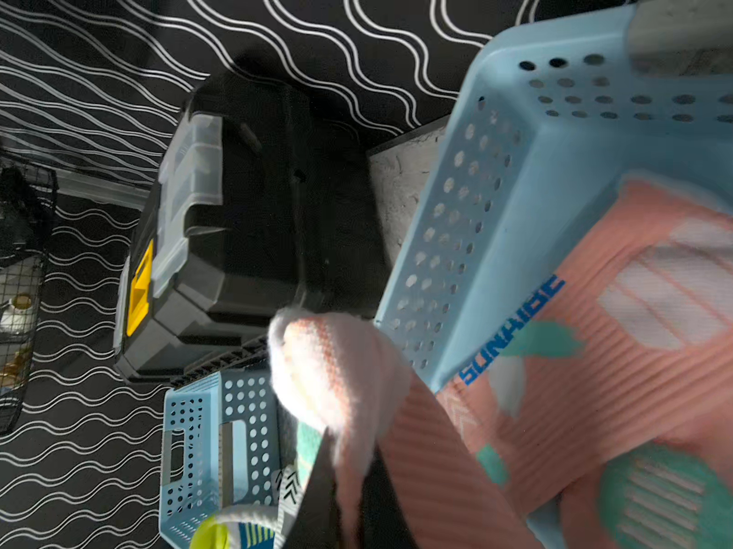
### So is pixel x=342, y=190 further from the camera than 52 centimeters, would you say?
no

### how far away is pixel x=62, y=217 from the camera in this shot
Roughly 55 centimeters.

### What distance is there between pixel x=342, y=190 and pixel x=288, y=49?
11 centimeters

